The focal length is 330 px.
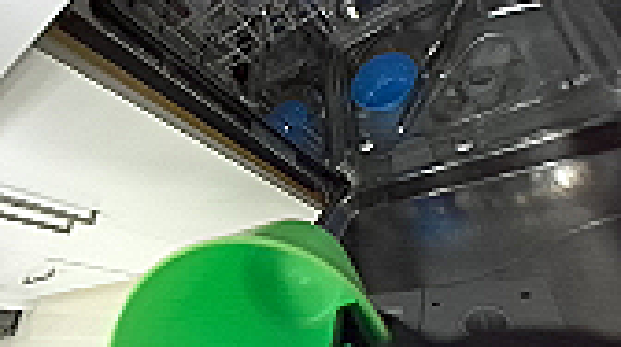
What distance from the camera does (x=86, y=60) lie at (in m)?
0.397

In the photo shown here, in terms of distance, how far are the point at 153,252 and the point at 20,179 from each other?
0.533m

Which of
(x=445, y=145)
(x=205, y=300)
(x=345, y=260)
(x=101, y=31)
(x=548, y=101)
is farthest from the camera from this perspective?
(x=445, y=145)

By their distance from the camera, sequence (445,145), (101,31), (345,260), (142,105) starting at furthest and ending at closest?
(445,145), (142,105), (101,31), (345,260)

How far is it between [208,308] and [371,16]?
80.1 cm

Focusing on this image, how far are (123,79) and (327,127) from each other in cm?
46.6

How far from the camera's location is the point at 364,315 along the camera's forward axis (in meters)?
0.111

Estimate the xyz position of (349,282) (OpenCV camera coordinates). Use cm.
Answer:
(1.5, 4.1, 12.4)

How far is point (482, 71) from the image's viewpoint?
2.194 ft

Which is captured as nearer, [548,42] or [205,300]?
[205,300]

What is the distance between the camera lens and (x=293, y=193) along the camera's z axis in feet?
2.280

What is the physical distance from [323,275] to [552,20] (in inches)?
26.59

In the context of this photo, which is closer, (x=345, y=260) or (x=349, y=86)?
(x=345, y=260)

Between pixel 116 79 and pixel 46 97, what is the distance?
109 mm

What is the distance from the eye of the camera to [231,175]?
0.635 m

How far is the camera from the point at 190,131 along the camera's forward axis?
51.4 cm

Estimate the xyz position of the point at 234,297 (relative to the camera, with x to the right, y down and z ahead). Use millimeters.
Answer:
(-42, 70, 188)

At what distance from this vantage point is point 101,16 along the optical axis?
411 millimetres

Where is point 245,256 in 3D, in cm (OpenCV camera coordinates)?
(-3.5, 4.5, 18.2)

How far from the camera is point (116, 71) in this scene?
427 millimetres

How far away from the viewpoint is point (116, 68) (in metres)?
0.428

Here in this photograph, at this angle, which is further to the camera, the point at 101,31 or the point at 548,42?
the point at 548,42

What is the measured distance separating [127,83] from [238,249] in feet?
1.209
